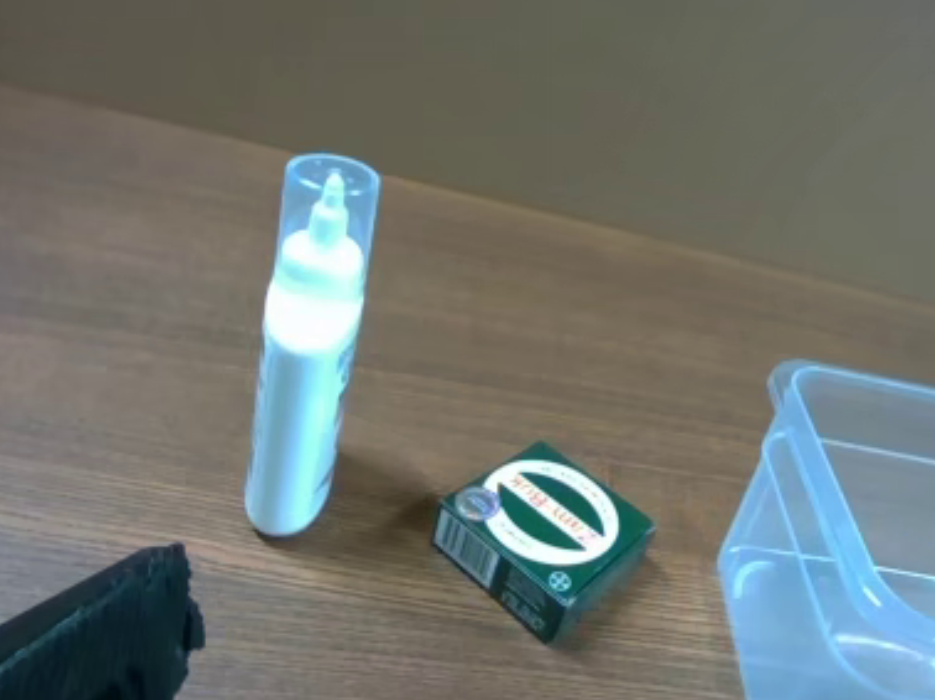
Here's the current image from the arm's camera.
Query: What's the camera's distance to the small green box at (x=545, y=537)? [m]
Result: around 0.301 meters
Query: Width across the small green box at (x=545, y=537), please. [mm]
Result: around 66 millimeters
